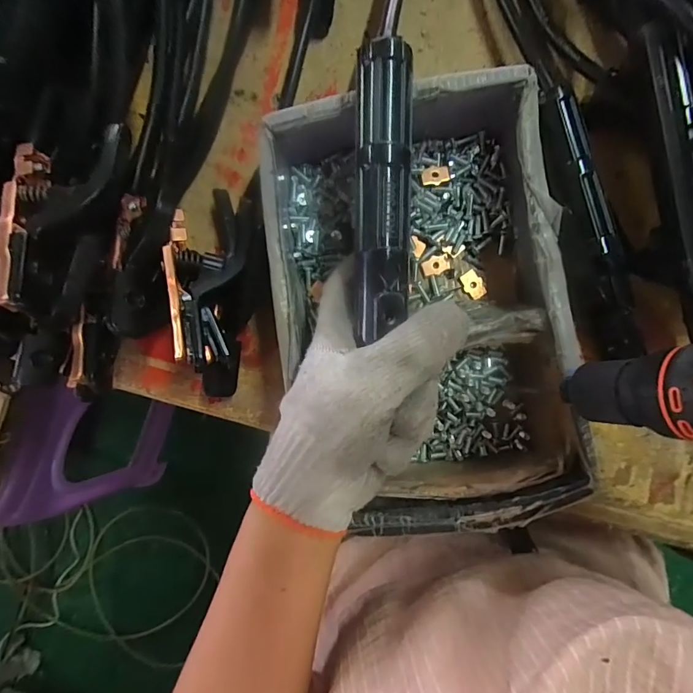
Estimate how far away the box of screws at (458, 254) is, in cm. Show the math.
Edges: (423, 79), (479, 530)
Physical size ≈ 28.9 cm
Size in pixels = √((479 − 423)² + (530 − 79)²) = 454 px
Focal length ≈ 420 px
Distance = focal length × physical size / size in pixels = 420 × 28.9 / 454 = 26.7 cm
